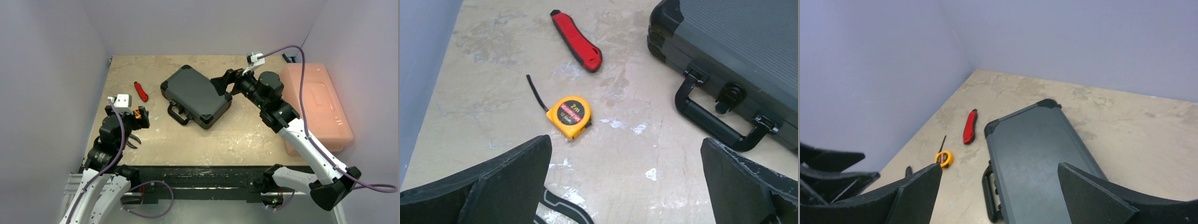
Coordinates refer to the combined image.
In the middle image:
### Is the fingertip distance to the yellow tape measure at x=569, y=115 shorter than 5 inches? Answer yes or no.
no

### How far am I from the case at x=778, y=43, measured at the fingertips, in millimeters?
316 millimeters

